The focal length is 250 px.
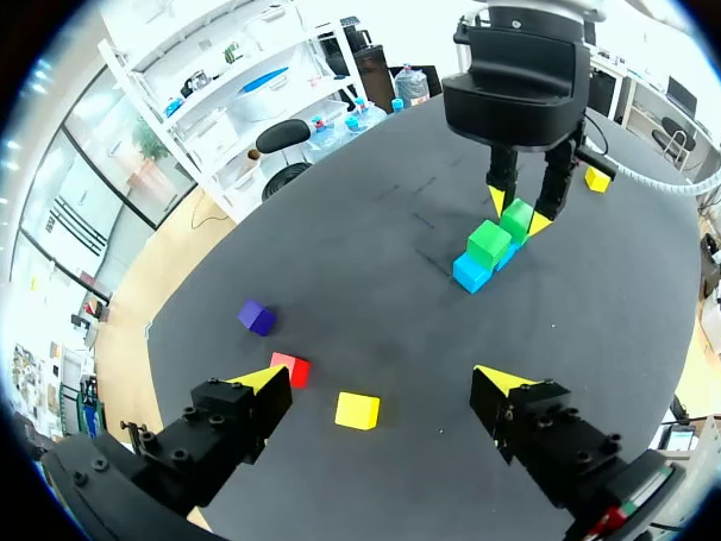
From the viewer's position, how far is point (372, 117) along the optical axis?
120.3 centimetres

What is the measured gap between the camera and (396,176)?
1.167 ft

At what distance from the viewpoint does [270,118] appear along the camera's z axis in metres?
1.18

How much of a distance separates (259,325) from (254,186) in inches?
53.37

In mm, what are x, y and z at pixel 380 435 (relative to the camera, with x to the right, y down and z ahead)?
(16, 155, 197)

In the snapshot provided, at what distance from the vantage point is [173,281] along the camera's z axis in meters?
1.73

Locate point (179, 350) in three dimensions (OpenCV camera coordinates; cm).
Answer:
(-31.0, 13.0, 32.6)

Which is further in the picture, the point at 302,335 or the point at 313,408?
the point at 302,335

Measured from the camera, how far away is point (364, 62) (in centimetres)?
128.8

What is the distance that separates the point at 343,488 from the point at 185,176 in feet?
11.88

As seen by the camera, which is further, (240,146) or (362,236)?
(240,146)

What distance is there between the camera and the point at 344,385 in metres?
0.23

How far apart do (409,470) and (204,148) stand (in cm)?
152.3

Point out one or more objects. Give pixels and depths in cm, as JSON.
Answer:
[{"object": "yellow cube", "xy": [357, 410], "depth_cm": 18.9}]

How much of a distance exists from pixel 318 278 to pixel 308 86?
1.54 m

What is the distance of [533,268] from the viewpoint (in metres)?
0.23

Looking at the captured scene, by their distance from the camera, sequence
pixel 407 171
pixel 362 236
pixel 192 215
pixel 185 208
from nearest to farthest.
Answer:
pixel 362 236 → pixel 407 171 → pixel 192 215 → pixel 185 208

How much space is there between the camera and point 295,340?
0.898 feet
